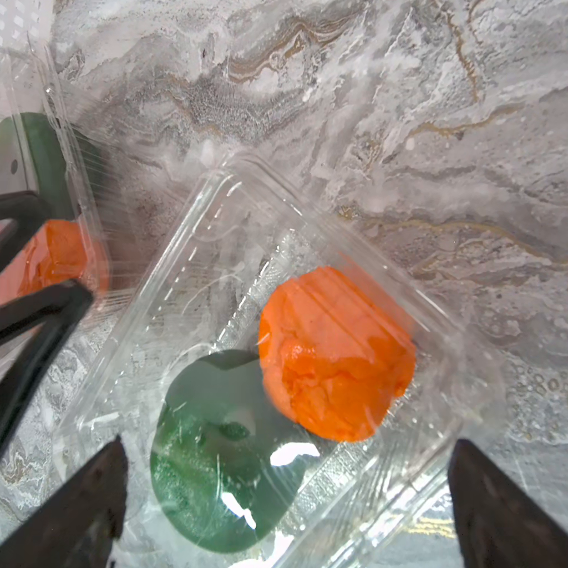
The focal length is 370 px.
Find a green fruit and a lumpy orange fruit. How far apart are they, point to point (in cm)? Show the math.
Green fruit: at (232, 456), depth ≈ 14.2 cm
Lumpy orange fruit: at (335, 349), depth ≈ 13.5 cm
Difference across the image ≈ 5.5 cm
Depth difference = 14.2 - 13.5 = 0.7 cm
Straight-line distance = √(difference across the image² + depth difference²) = √(5.5² + 0.7²) = 5.5 cm
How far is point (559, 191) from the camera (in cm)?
14.9
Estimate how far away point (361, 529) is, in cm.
17.8
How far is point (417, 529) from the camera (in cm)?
16.7
